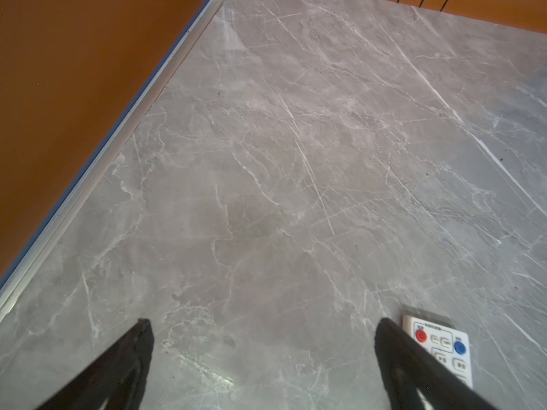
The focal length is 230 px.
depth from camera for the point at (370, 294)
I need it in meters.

About 0.226 m

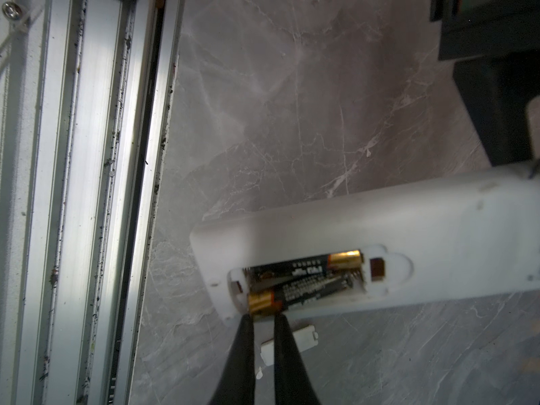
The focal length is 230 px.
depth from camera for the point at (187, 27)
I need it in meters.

About 0.175 m

